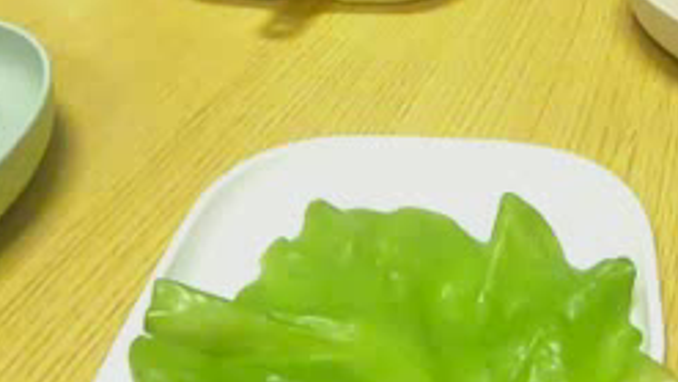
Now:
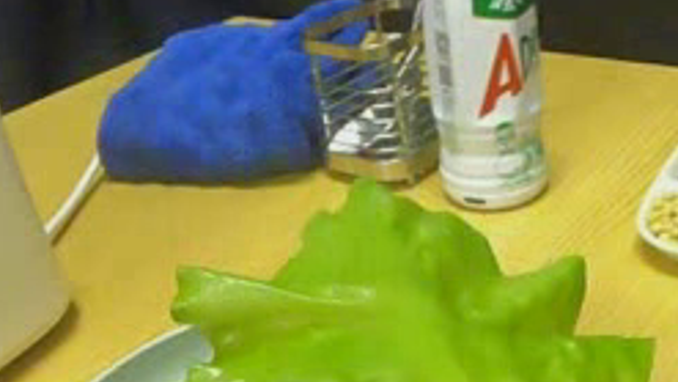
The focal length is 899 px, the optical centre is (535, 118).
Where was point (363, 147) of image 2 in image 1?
out of view
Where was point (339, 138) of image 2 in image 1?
out of view
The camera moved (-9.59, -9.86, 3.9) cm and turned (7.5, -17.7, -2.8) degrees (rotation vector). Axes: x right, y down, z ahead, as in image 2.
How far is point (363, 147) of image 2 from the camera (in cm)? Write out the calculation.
Same point in image 1: out of view, so can't triangulate
Depth ≈ 57.1 cm
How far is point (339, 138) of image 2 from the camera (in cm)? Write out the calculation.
Same point in image 1: out of view, so can't triangulate
Depth ≈ 57.8 cm
